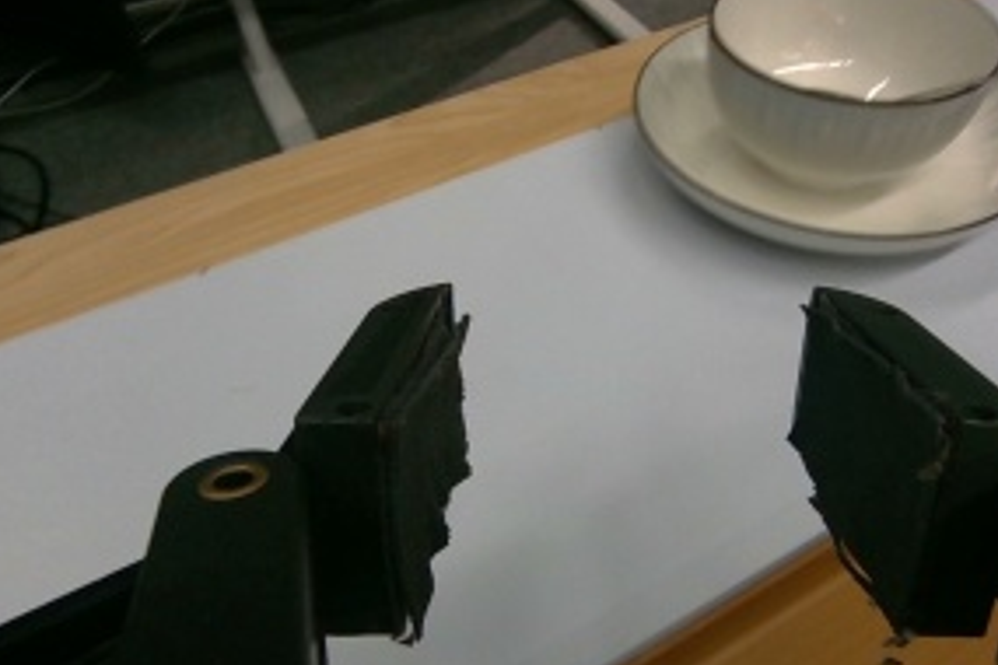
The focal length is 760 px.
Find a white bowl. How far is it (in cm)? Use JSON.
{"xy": [856, 50], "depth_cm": 34.8}
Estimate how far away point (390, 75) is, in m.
1.62
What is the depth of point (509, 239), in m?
0.34
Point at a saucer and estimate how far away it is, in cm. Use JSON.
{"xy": [943, 201], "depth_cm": 32.5}
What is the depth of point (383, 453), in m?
0.07
